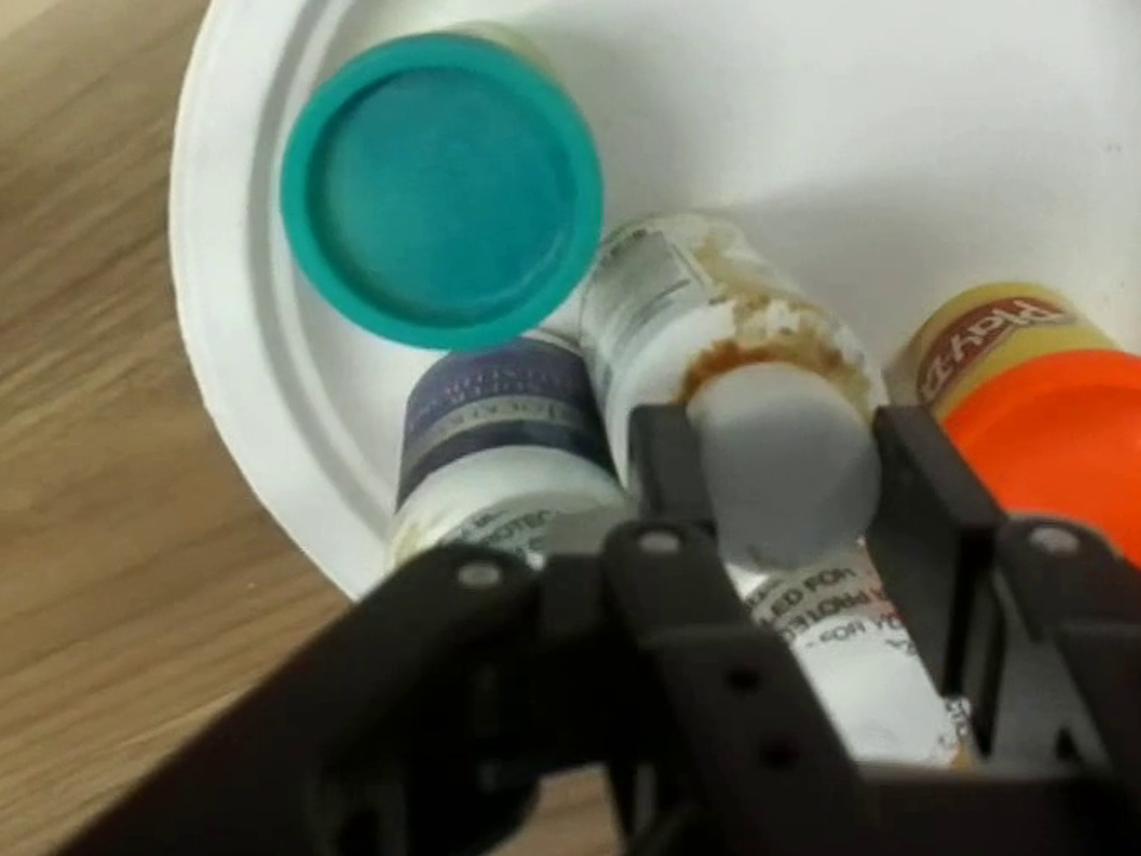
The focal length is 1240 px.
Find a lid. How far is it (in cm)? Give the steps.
Pixel: (440, 181)
Edges: (281, 192), (600, 192)
Size in the image = 600 - 281 = 319 px
Physical size ≈ 5.0 cm
Distance from the camera = focal length * physical size / size in the image = 1240 * 5.0 / 319 = 19.4 cm
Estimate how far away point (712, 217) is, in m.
0.248
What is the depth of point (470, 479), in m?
0.195
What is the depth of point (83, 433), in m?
0.278
